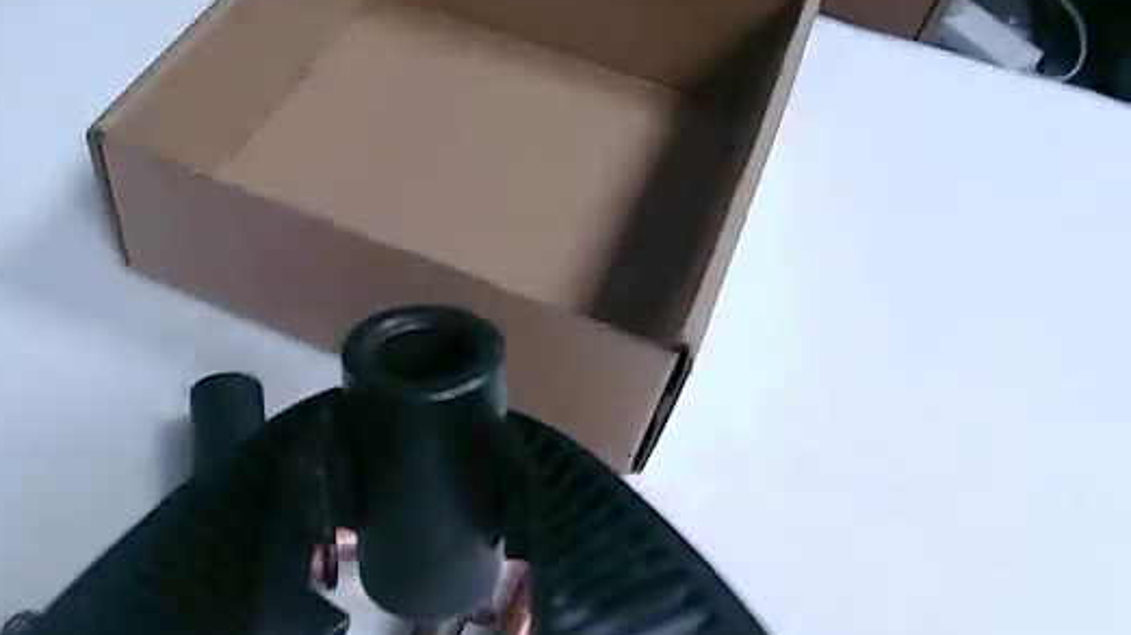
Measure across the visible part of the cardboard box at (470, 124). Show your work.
Actual size ≈ 15.7 cm
Edges: (201, 15), (737, 233)
Apparent size = √((737 - 201)² + (233 - 15)²) = 579 px
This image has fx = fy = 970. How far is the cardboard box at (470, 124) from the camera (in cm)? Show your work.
Depth = focal length × actual size / apparent size = 970 × 15.7 / 579 = 26.3 cm
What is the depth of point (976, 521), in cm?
24.8
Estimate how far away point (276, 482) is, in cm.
11.6
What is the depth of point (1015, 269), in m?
0.308
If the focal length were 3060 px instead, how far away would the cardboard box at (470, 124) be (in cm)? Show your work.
Depth = focal length × actual size / apparent size = 3060 × 15.7 / 579 = 83.0 cm
